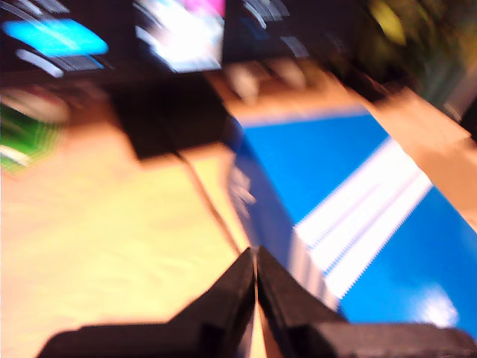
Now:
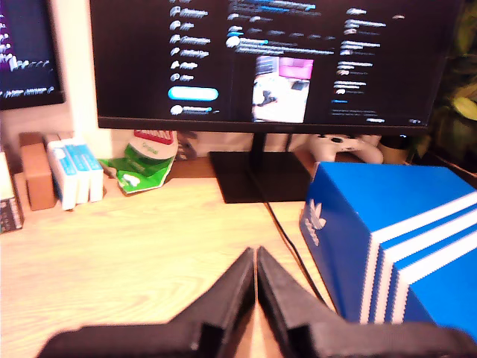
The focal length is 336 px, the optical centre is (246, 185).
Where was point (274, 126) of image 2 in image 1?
[184, 73]
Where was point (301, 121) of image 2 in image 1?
[218, 63]
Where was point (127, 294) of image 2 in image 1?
[46, 320]
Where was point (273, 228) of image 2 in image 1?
[198, 196]
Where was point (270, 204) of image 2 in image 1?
[191, 163]
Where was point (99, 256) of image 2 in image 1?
[0, 276]
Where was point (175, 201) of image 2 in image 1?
[78, 176]
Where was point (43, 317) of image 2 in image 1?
out of view
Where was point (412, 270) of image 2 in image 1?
[338, 274]
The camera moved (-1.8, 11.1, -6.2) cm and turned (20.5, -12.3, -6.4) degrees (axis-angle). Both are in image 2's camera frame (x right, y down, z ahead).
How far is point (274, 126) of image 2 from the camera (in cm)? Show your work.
Match in image 1: (184, 73)
Lens distortion: small
Corrected for the turn = (184, 73) rotated by (-20.5, 12.3, 6.4) degrees = (264, 196)
Shift in y = 196 − 126 = 70 px
Pixels from centre = 196 − 185 = 11 px
Depth = (focal length × move down − pixels from centre × move ahead) / shift = (336 × 11.1 − 11 × (-6.2)) / 70 = (3729.6 − (-68.2)) / 70 = 3797.8 / 70 = 54.3 cm
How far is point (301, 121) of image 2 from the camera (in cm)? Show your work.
Match in image 1: (218, 63)
Lens distortion: small
Corrected for the turn = (218, 63) rotated by (-20.5, 12.3, 6.4) degrees = (297, 190)
Shift in y = 190 − 121 = 69 px
Pixels from centre = 190 − 185 = 5 px
Depth = (focal length × move down − pixels from centre × move ahead) / shift = (336 × 11.1 − 5 × (-6.2)) / 69 = (3729.6 − (-31)) / 69 = 3760.6 / 69 = 54.5 cm
